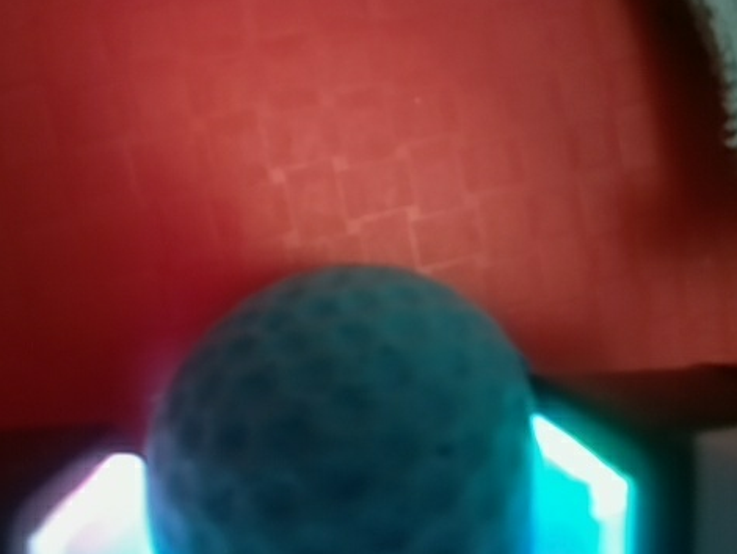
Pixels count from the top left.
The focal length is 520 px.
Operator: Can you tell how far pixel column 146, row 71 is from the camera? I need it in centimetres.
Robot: 6.2 centimetres
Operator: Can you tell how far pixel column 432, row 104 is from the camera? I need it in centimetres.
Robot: 7.1 centimetres
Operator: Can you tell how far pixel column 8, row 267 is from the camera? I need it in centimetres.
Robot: 6.1 centimetres
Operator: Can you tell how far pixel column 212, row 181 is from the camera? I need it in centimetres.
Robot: 6.6 centimetres
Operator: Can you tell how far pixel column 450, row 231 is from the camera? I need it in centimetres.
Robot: 7.3 centimetres
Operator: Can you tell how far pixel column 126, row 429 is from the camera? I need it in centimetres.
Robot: 6.5 centimetres
